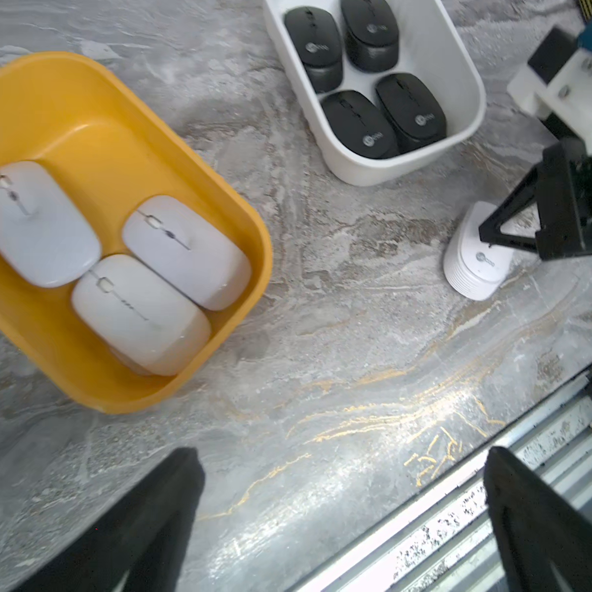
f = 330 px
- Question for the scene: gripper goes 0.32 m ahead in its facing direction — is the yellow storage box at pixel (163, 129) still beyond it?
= No
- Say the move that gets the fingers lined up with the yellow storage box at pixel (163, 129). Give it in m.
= 0.138 left, 0.071 up
